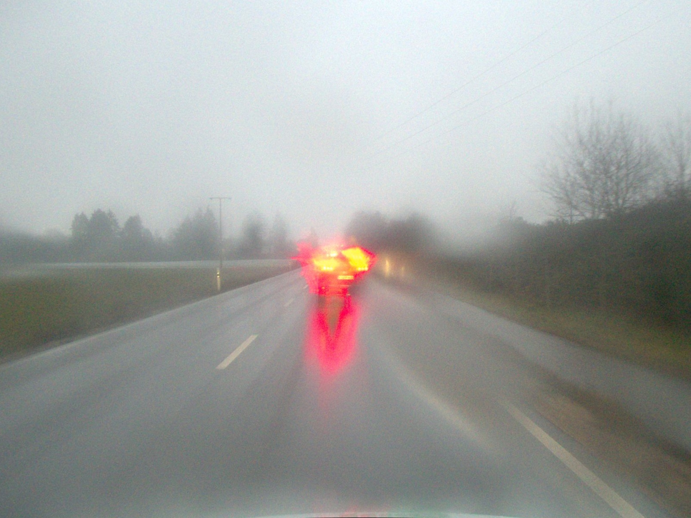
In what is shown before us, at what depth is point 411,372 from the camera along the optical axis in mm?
9117

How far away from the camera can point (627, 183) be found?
1070 inches

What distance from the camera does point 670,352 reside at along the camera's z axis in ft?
41.1

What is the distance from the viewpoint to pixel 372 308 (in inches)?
844

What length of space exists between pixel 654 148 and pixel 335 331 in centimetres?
1905

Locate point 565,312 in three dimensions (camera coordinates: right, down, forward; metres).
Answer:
(6.93, 1.61, 21.87)

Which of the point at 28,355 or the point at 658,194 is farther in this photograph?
the point at 658,194

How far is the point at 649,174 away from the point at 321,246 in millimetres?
17367

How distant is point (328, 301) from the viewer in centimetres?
2150

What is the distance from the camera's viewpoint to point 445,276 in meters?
48.1

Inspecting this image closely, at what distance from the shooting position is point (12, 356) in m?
12.8

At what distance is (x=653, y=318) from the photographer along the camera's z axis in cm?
1679

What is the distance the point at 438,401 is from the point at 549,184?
21124 mm

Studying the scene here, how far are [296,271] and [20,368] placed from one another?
11.2 meters

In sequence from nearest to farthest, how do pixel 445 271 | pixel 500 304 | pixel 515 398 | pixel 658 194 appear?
1. pixel 515 398
2. pixel 500 304
3. pixel 658 194
4. pixel 445 271

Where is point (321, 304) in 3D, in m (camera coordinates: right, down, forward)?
(-0.74, 1.33, 21.43)

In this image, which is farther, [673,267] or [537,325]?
[537,325]

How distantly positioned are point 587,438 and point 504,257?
29588 mm

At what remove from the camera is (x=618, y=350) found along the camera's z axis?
1340 centimetres

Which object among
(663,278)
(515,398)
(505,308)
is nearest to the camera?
(515,398)

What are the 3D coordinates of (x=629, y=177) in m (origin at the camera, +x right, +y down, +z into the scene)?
(12.78, -3.51, 31.20)

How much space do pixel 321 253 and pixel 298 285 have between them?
1180 millimetres
